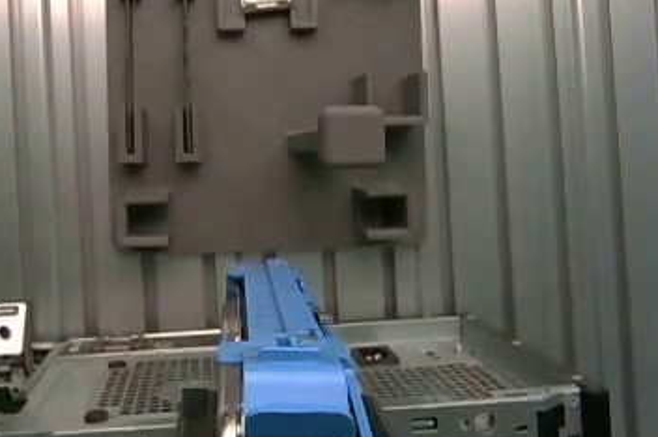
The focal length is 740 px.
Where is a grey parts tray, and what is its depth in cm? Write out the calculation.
Location: (268, 84)
Endpoints: (108, 90), (424, 82)
Apparent size = √((424 − 108)² + (90 − 82)²) = 316 px
Real size ≈ 20.1 cm
Distance = focal length × real size / apparent size = 740 × 20.1 / 316 = 47.1 cm
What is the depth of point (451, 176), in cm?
49.6
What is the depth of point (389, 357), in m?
0.438
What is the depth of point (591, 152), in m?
0.499
